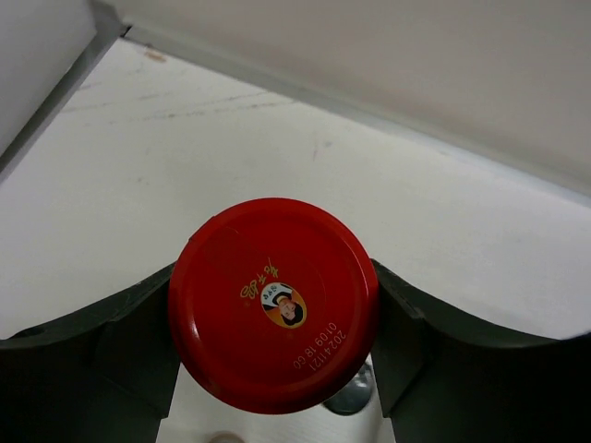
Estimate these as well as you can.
Would you say the red lid is wider than 4 in? -> Nope
